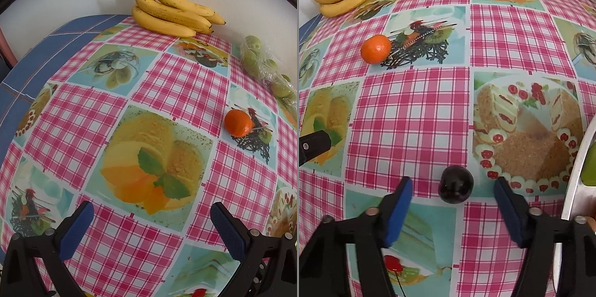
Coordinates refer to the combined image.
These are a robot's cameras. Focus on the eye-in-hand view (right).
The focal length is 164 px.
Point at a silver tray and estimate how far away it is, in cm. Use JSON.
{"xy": [583, 146], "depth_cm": 9.0}
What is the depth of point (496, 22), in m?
0.162
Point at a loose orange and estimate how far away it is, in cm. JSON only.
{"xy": [375, 49], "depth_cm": 14.2}
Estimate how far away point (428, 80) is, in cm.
15.2
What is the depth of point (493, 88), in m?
0.142
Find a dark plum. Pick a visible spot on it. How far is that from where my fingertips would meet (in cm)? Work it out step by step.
Where the fingertips would meet: pixel (453, 182), depth ~ 12.9 cm
Dark plum: pixel (456, 188), depth ~ 10.6 cm
Ahead = object depth - fingertip depth = 10.6 - 12.9 = -2.3 cm
Right of the fingertips ~ 0.2 cm
Down from the fingertips ~ -0.2 cm
Straight-line distance = sqrt(ahead**2 + right**2 + down**2) = sqrt((-2.3)**2 + 0.2**2 + (-0.2)**2) = 2.3 cm
